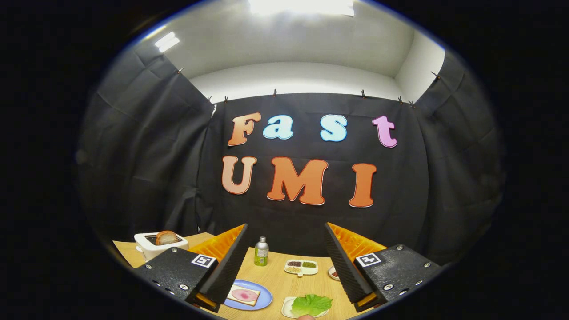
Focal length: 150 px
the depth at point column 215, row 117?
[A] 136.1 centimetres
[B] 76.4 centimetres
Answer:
A
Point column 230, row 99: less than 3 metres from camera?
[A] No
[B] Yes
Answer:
B
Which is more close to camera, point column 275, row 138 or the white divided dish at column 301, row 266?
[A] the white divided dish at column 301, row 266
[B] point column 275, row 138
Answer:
A
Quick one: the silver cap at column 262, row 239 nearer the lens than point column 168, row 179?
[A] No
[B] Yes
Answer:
B
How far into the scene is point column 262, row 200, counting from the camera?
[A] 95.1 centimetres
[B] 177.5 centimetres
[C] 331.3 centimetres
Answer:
A
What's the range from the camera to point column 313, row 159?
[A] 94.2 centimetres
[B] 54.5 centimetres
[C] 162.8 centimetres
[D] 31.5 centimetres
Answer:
A
